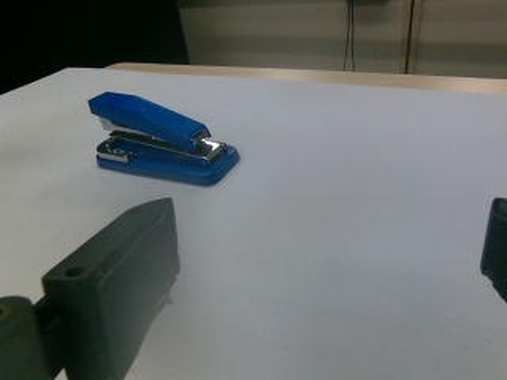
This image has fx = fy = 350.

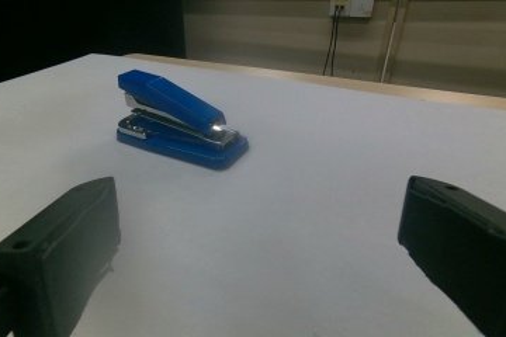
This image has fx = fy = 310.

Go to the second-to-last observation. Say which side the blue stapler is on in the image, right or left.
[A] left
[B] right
[A]
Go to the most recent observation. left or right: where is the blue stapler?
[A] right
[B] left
[B]
